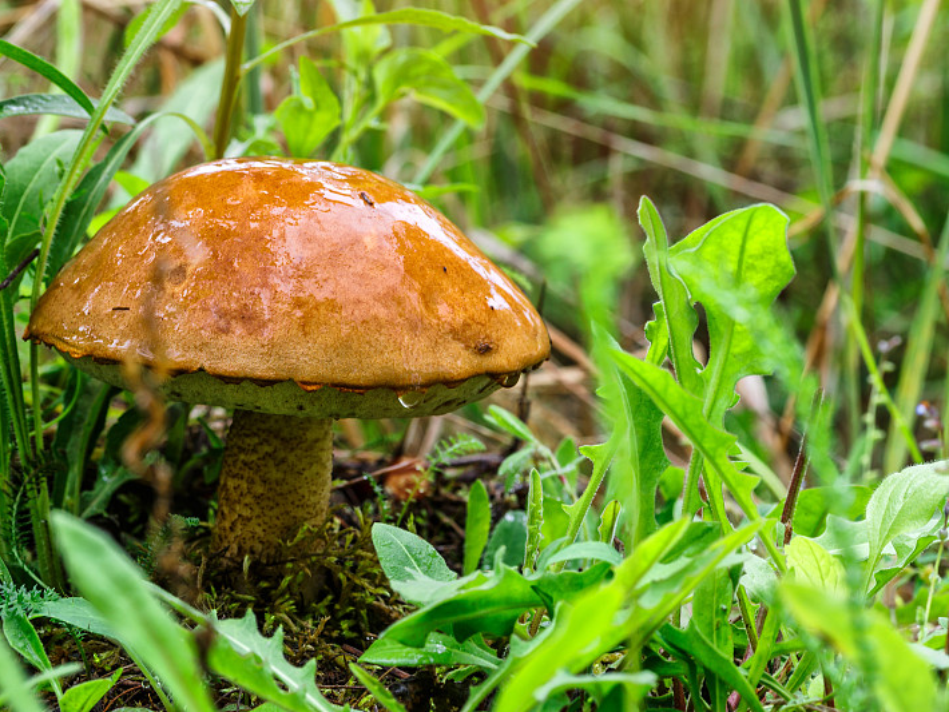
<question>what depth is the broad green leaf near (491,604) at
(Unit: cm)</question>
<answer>I'd say 16.1 cm.</answer>
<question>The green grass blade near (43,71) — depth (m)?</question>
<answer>It's 0.208 m away.</answer>
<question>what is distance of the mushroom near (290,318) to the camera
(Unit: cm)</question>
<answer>Its depth is about 17.4 cm.</answer>
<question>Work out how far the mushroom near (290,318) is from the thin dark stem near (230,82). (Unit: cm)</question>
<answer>8.1 cm</answer>
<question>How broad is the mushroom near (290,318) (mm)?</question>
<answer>I'd say 89 mm.</answer>
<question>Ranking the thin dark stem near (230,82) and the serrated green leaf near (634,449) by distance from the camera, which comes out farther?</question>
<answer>The thin dark stem is deeper.</answer>
